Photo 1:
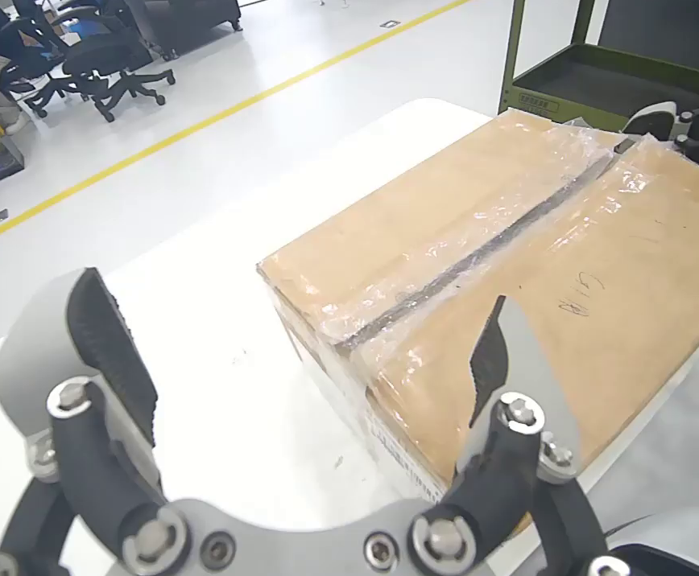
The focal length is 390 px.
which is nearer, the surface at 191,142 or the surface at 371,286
The surface at 371,286.
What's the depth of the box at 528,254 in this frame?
10.3 in.
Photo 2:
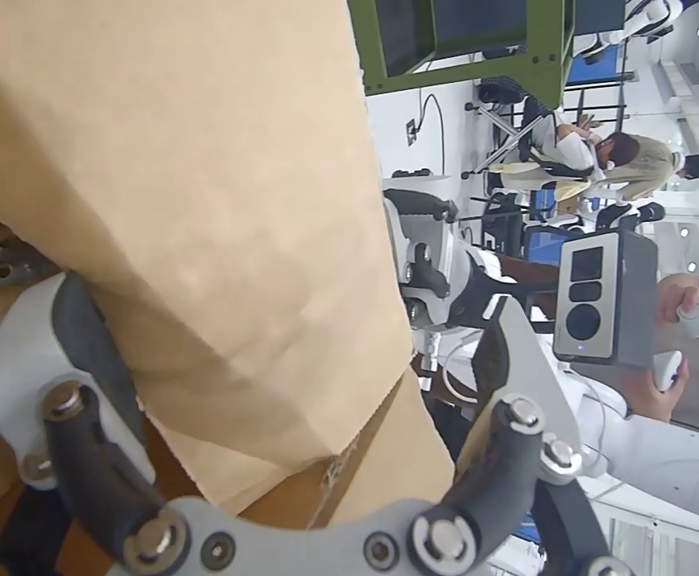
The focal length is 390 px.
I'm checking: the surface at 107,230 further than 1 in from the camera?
Yes.
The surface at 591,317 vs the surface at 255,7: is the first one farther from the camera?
Yes.
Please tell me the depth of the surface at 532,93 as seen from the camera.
27.7 in.
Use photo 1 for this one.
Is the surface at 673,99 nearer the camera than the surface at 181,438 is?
No.
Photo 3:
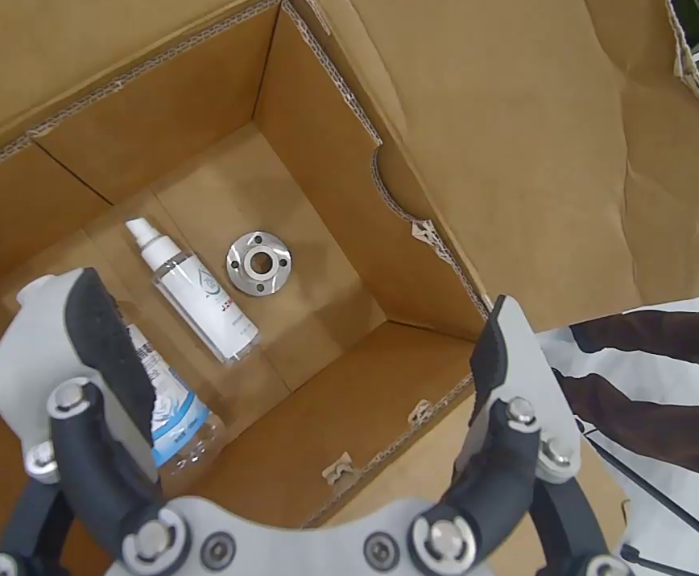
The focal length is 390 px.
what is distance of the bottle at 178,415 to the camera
10.2 in.
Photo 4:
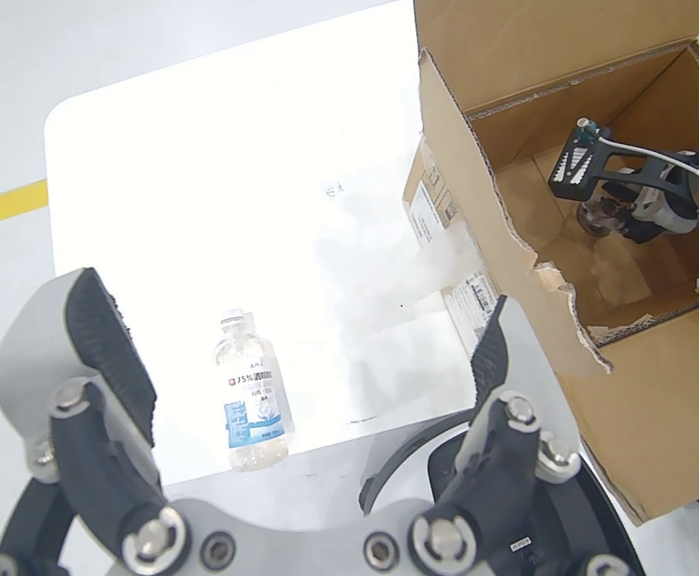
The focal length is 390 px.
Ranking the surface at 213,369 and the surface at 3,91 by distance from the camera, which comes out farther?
The surface at 3,91.
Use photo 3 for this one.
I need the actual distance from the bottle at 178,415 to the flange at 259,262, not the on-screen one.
5.4 in.
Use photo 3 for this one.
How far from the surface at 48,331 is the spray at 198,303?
8.6 in.
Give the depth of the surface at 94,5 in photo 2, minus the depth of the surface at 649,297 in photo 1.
-6.6 in.
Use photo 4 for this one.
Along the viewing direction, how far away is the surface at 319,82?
19.6 in.
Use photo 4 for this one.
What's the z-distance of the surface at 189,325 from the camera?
17.6 in.
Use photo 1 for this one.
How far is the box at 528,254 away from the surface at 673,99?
42.8 in.
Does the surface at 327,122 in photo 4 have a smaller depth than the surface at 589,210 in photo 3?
No.
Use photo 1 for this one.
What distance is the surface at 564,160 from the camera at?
12.8 in.
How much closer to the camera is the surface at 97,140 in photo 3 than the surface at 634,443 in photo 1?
27.6 in.
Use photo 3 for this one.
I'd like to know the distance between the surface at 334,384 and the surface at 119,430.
9.8 in.
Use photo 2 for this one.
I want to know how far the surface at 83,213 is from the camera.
3.2 in.
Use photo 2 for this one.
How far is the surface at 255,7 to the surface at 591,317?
7.6 in.
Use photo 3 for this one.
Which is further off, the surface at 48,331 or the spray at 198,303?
The spray at 198,303.
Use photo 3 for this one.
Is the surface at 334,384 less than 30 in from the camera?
Yes.
